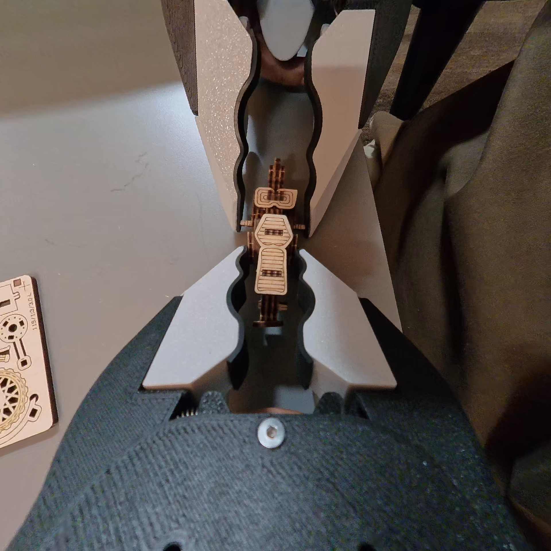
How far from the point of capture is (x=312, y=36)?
0.12 metres

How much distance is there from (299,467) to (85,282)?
16.2cm

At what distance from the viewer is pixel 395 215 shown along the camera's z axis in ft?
0.64

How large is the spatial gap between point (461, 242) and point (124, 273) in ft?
0.65

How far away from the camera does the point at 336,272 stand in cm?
15.4

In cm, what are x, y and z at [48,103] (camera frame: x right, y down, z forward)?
(-16.8, -12.8, 17.2)

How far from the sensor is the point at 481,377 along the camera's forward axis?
0.12 m

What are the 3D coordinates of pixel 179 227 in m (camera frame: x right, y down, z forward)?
(-0.065, -0.033, 0.156)

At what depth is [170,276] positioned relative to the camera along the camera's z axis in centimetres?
14.8

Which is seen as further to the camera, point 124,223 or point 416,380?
point 124,223

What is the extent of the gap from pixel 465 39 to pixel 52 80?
1745 millimetres

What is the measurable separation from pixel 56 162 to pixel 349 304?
21.6 centimetres

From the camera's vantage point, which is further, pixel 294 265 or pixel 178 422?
pixel 294 265

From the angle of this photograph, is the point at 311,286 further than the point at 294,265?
No

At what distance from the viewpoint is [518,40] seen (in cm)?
112.2

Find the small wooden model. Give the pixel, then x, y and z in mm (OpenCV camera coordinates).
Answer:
(273,256), at (-1, -9, 112)

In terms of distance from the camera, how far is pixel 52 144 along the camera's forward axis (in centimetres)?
16.5

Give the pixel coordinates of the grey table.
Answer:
(104, 178)

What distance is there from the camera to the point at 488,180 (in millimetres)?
119
